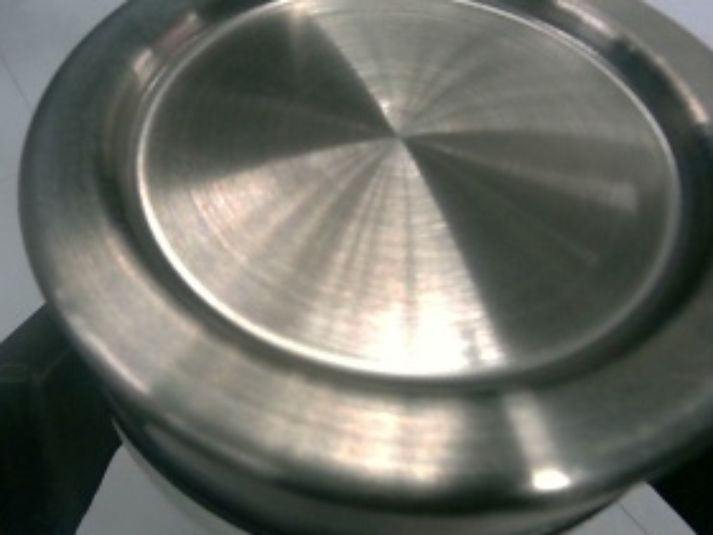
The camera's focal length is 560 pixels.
<question>the depth at the point at x=36, y=464? (Unit: centimetres) Number only.</question>
<answer>6.9</answer>
<question>Which is the far one, the point at x=100, y=518 or the point at x=42, y=408?</question>
<answer>point at x=100, y=518</answer>
<question>Estimate the camera's range to the point at x=100, y=510. (Unit: centimetres) Number only.</question>
<answer>15.9</answer>
<question>Can you tell me which is farther away, the point at x=118, y=1 or the point at x=16, y=103?</question>
<answer>point at x=118, y=1</answer>
<question>How much distance separates the camera from the point at x=26, y=110? (Unit: centimetres) Number only.</question>
<answer>26.6</answer>
<question>How much is the distance from the point at x=16, y=103 to the point at x=26, y=110? (Unit: centimetres) Number only.</question>
<answer>1.0</answer>
